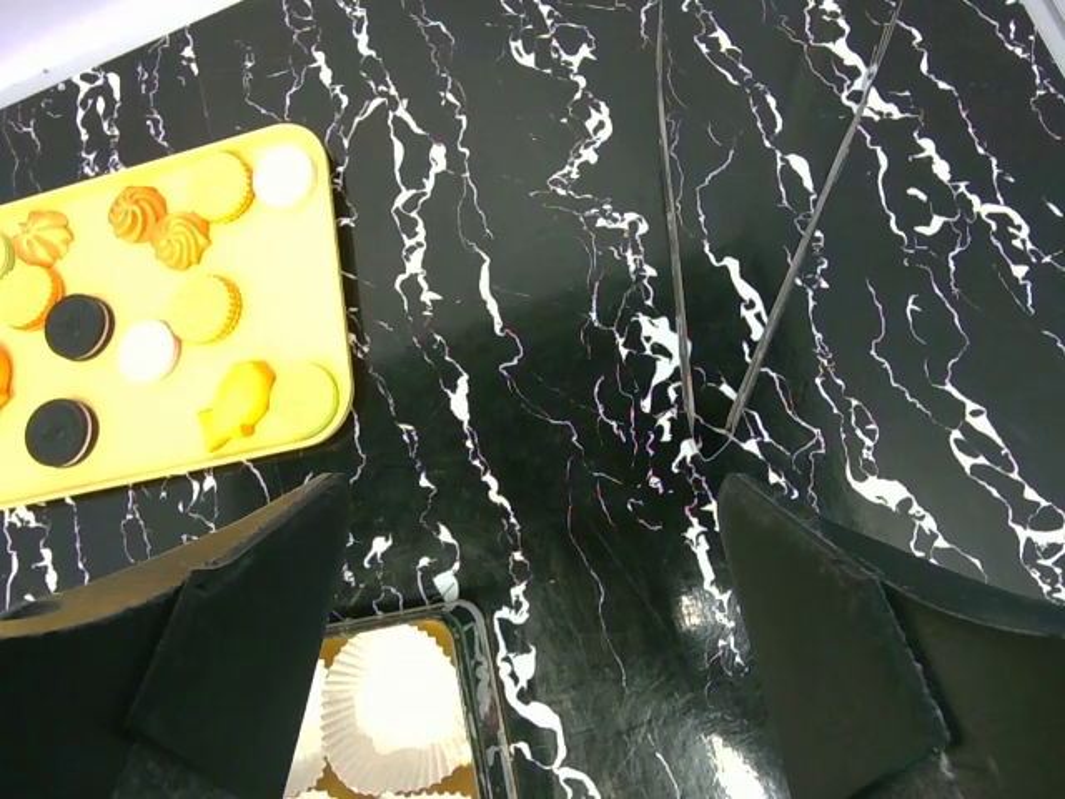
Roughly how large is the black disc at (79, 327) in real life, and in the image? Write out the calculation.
Real size ≈ 4.5 cm
Edges: (79, 295), (79, 360)
Size in the image = 360 - 295 = 65 px
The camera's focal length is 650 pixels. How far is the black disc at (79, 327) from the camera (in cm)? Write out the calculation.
Distance = focal length · real size / size in the image = 650 · 4.5 / 65 = 45.0 cm
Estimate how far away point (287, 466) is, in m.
0.409
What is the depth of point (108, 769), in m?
0.069
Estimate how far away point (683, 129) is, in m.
0.399
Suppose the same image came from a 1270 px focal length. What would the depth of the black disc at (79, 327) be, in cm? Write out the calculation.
Distance = focal length · real size / size in the image = 1270 · 4.5 / 65 = 87.9 cm
